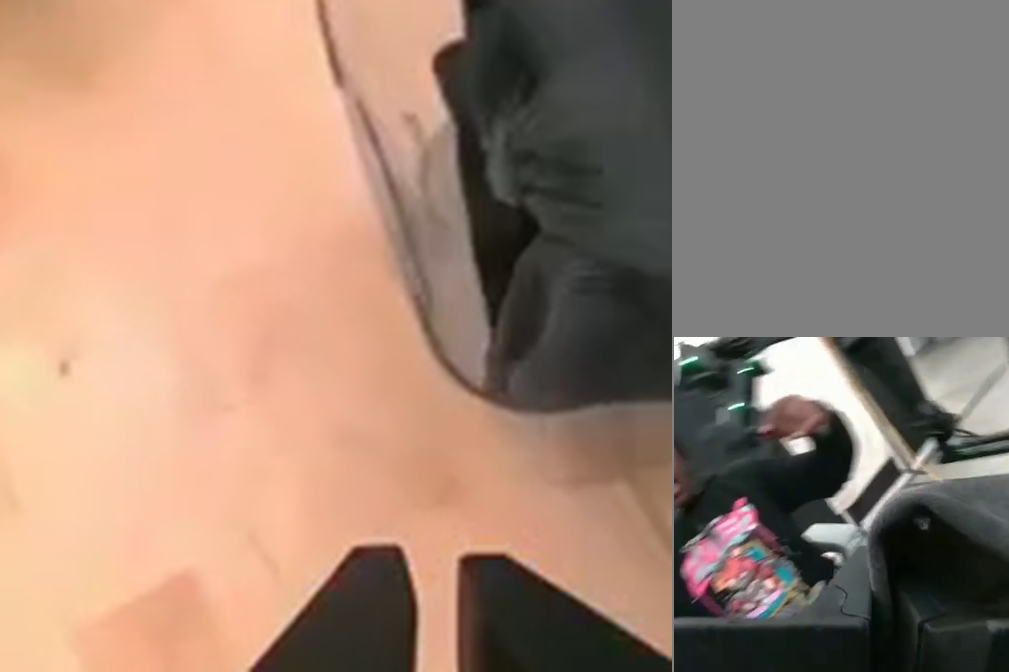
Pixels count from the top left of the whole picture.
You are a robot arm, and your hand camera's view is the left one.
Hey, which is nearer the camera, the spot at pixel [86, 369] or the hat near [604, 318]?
hat near [604, 318]

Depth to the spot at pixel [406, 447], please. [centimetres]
44.5

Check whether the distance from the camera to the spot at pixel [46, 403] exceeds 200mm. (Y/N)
Y.

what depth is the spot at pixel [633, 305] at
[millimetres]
344

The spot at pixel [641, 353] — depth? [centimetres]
34.5

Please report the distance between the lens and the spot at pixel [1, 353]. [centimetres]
49.1

